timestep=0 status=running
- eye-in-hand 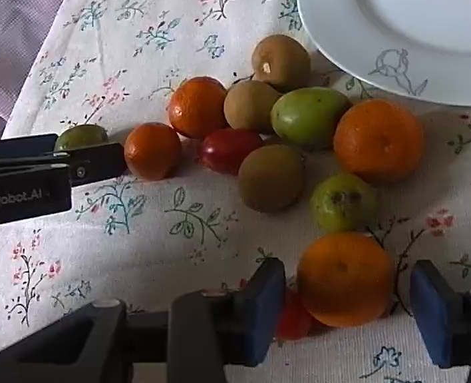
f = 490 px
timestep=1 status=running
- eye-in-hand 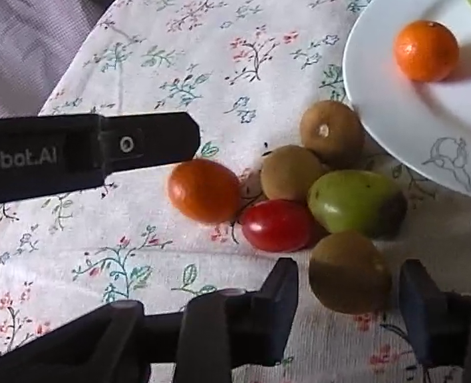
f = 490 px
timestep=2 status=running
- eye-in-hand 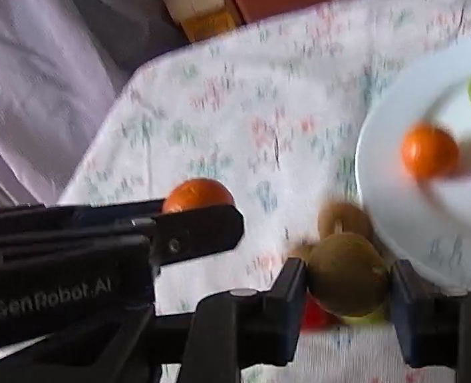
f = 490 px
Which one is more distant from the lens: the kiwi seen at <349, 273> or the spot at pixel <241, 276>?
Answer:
The spot at pixel <241, 276>
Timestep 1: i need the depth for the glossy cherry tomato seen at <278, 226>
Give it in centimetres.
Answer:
18.8 cm
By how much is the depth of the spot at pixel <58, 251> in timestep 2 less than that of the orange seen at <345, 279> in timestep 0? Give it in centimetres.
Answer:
3.6 cm
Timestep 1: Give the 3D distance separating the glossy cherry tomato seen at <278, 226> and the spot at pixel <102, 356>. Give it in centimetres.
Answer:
11.9 cm
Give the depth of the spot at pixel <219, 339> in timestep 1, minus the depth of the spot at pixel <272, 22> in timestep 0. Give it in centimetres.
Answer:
-18.4 cm
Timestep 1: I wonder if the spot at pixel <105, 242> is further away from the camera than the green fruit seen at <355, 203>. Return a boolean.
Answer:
True
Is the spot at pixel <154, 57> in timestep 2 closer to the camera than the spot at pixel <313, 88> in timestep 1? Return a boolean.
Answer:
False
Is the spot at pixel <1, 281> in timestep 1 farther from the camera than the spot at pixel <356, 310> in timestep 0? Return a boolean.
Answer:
True
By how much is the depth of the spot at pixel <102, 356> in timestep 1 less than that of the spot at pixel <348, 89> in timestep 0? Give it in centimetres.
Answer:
14.3 cm
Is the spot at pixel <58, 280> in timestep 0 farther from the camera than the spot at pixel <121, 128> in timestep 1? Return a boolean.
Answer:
True
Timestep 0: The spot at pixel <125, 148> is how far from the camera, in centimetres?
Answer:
24.3 cm
